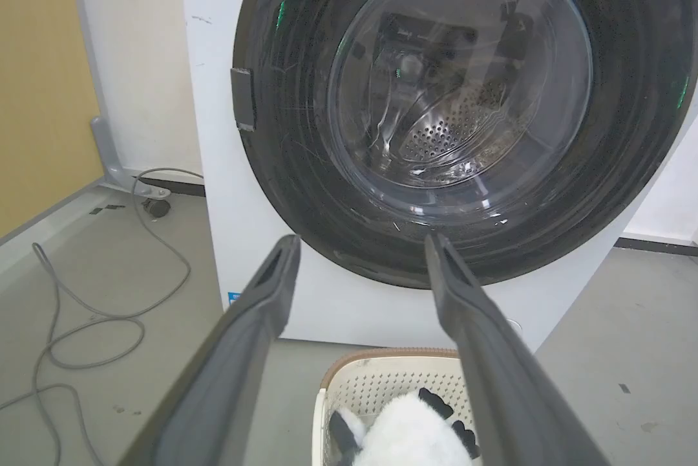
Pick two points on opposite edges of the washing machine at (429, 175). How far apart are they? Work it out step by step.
Physical size ≈ 55.7 cm
Edge pixels: (205, 175), (654, 175)
Size in the image = 654 − 205 = 449 px
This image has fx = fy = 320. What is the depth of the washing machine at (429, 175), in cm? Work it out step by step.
Distance from the camera = focal length × physical size / size in the image = 320 × 55.7 / 449 = 39.7 cm
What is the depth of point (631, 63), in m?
0.313
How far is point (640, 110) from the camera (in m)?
0.332
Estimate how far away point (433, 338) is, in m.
0.608
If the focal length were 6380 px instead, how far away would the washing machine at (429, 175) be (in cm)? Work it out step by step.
Distance from the camera = focal length × physical size / size in the image = 6380 × 55.7 / 449 = 791.5 cm
